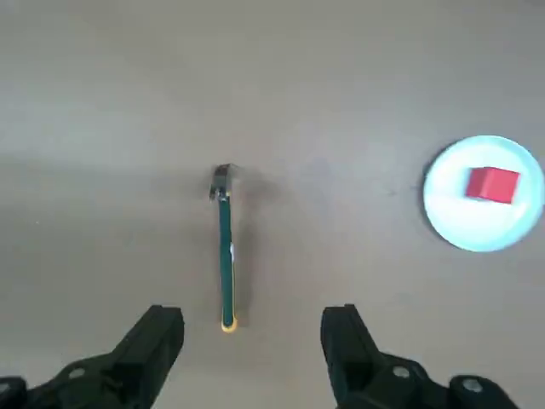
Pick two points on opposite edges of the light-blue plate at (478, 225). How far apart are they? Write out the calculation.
Real span ≈ 18.6 cm
Edge pixels: (484, 135), (484, 250)
Span in pixels = 250 - 135 = 115 px
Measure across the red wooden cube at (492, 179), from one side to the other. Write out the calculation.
Real span ≈ 4.8 cm
Edge pixels: (489, 199), (495, 167)
Span in pixels = √((495 - 489)² + (199 - 167)²) = 33 px
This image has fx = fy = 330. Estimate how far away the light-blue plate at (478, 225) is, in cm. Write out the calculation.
Distance = focal length × real span / span in pixels = 330 × 18.6 / 115 = 53.4 cm
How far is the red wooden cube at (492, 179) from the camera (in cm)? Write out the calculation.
Distance = focal length × real span / span in pixels = 330 × 4.8 / 33 = 48.0 cm
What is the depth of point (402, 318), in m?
0.566
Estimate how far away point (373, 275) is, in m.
0.562
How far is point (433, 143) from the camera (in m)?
0.535
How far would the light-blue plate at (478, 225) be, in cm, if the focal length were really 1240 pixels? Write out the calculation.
Distance = focal length × real span / span in pixels = 1240 × 18.6 / 115 = 200.6 cm
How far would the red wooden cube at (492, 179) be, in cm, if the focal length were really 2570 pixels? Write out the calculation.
Distance = focal length × real span / span in pixels = 2570 × 4.8 / 33 = 373.8 cm
